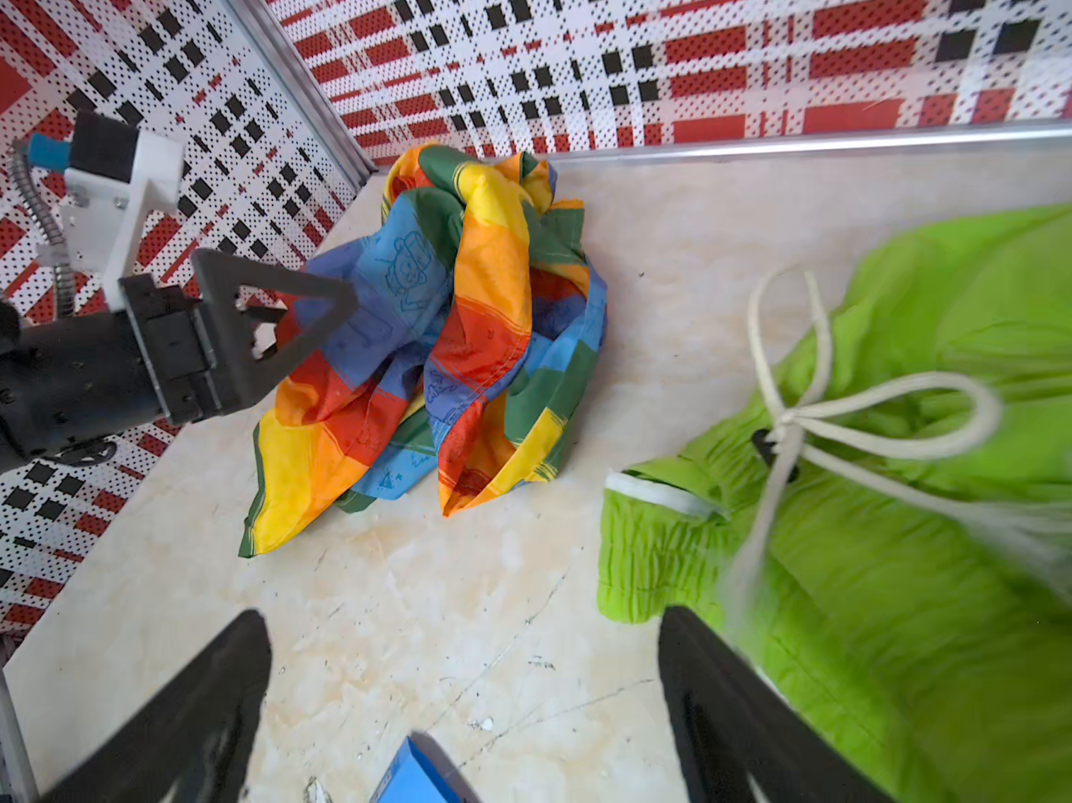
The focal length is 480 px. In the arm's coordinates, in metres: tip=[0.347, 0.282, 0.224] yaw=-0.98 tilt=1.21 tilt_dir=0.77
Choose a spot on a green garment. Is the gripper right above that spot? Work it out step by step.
Green garment: pixel (972, 690)
Where the gripper would land: (638, 736)
Offset right in the picture: about 0.105 m
Offset up in the picture: about -0.003 m
Picture right, in the arm's axes = (cos(yaw), sin(yaw)) = (cos(-0.98), sin(-0.98)) = (0.557, -0.830)
Picture up, in the arm's axes = (-sin(yaw), cos(yaw)) = (0.830, 0.557)
Move = offset right * picture right + offset up * picture up = 0.105 * (0.557, -0.830) + (-0.003) * (0.830, 0.557) = (0.056, -0.089) m
Target = tip + move = (0.347, 0.282) + (0.056, -0.089) = (0.403, 0.193) m
Length of the move = sqrt(0.056^2 + (-0.089)^2) = 0.105 m
Lined up (within 0.02 m)? 0.105 >= 0.02, so no
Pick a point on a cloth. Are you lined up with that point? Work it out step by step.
Cloth: pixel (462, 356)
Where the gripper would land: (638, 736)
Offset right in the picture: about -0.065 m
Offset up in the picture: about 0.208 m
Picture right, in the arm's axes = (cos(yaw), sin(yaw)) = (cos(-0.98), sin(-0.98)) = (0.557, -0.830)
Picture up, in the arm's axes = (-sin(yaw), cos(yaw)) = (0.830, 0.557)
Move = offset right * picture right + offset up * picture up = -0.065 * (0.557, -0.830) + 0.208 * (0.830, 0.557) = (0.136, 0.170) m
Target = tip + move = (0.347, 0.282) + (0.136, 0.170) = (0.483, 0.452) m
Length of the move = sqrt(0.136^2 + 0.170^2) = 0.218 m
Lined up (within 0.02 m)? 0.218 >= 0.02, so no
